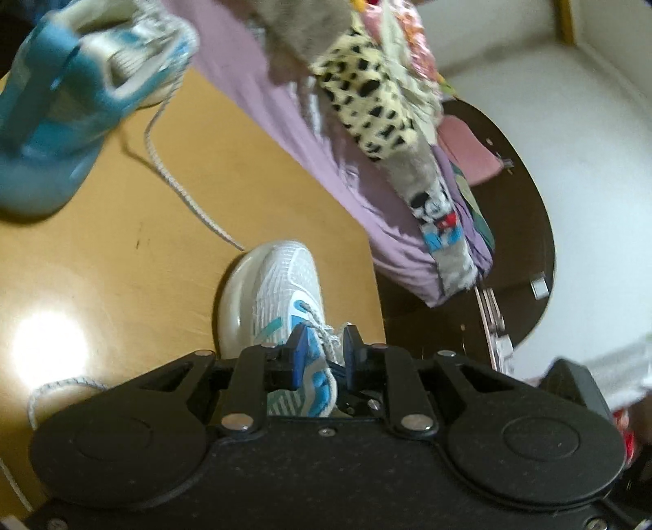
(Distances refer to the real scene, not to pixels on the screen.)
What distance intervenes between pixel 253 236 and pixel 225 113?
0.561 feet

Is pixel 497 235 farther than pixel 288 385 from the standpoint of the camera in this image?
Yes

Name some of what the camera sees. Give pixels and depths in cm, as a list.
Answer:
- white shoe (268, 294): 22.5 cm

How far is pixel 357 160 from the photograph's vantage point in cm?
62.0

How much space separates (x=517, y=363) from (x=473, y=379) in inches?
63.14

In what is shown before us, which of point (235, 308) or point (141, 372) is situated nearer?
point (141, 372)

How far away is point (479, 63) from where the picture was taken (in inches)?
80.72

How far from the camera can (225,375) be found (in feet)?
0.286

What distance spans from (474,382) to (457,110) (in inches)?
91.04

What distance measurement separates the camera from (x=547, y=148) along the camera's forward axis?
1528mm

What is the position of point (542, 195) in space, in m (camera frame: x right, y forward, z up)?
(1.311, 1.475, 0.412)

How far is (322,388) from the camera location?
6.81 inches

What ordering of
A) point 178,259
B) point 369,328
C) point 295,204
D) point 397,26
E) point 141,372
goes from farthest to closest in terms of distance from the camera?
point 397,26
point 369,328
point 295,204
point 178,259
point 141,372

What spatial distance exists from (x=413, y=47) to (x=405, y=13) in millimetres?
232

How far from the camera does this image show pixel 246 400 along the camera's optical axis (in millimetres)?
66

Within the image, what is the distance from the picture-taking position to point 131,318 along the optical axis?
16.8 cm

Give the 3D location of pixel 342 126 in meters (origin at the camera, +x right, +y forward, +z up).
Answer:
(0.028, 0.533, 0.257)

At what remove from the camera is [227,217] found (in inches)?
11.36
